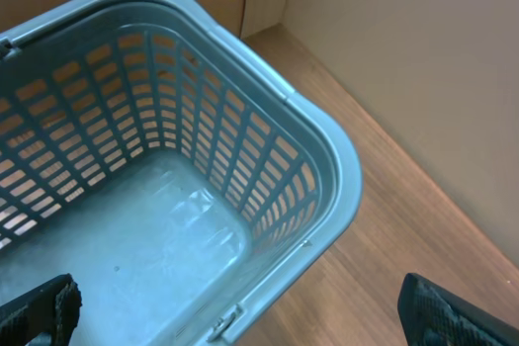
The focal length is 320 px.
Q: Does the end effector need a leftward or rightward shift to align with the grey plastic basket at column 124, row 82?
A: Left
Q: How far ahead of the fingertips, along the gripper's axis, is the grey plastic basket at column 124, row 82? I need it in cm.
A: ~30.9cm
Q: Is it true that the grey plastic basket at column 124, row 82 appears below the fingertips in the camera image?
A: No
